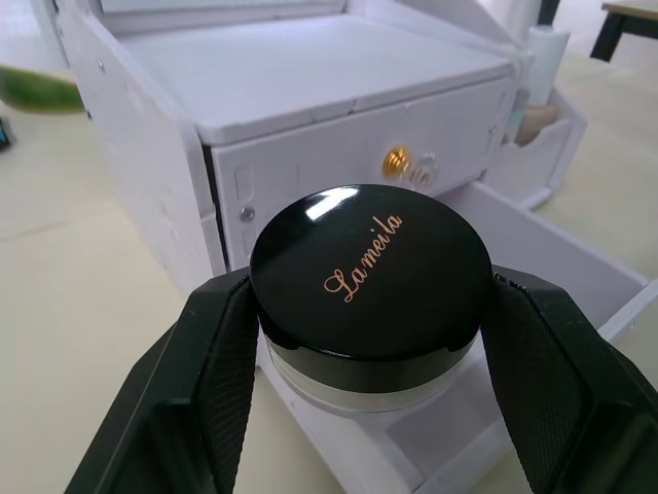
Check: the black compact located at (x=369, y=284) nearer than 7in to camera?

yes

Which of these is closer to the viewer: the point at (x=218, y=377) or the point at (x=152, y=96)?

Of the point at (x=218, y=377) and the point at (x=152, y=96), nearest the camera position is the point at (x=218, y=377).

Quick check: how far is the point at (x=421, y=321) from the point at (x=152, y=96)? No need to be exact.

The straight-line distance between the point at (x=421, y=321) and the point at (x=152, y=96) is 5in.

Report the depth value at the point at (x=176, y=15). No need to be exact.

Looking through the camera, the point at (x=176, y=15) is about 10in away.

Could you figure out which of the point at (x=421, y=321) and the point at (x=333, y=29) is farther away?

Checking the point at (x=421, y=321) against the point at (x=333, y=29), the farther from the camera turns out to be the point at (x=333, y=29).

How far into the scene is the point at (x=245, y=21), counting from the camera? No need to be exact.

The point at (x=245, y=21) sits 10in from the camera.

